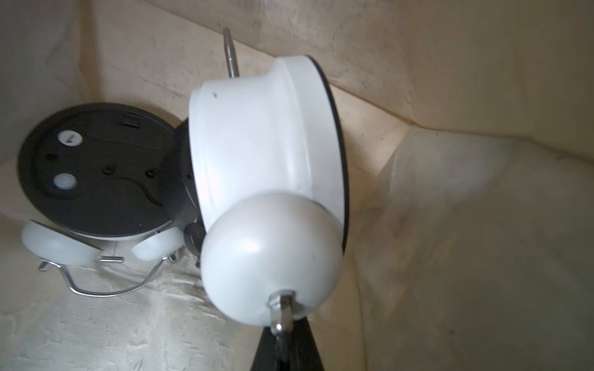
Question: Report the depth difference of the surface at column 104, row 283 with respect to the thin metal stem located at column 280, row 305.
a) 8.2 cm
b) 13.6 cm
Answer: b

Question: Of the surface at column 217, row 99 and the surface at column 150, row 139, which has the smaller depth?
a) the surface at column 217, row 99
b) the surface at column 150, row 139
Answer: a

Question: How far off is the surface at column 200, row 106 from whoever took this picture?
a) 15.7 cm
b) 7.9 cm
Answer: b

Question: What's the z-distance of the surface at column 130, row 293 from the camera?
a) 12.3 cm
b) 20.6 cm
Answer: b

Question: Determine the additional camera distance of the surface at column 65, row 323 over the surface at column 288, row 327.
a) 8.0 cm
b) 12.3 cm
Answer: b

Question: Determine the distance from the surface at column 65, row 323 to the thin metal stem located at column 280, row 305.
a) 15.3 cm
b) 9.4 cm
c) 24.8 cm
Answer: c

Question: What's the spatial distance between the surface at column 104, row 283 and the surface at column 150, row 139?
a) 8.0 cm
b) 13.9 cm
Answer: b

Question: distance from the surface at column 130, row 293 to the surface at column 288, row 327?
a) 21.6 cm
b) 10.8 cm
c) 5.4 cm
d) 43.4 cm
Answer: a

